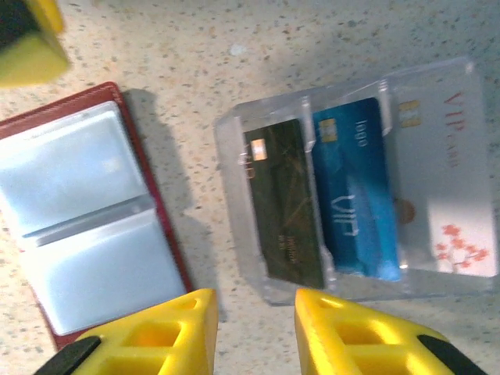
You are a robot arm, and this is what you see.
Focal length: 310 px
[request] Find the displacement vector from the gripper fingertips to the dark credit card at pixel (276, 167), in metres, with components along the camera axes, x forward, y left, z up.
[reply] [0.065, -0.012, 0.046]
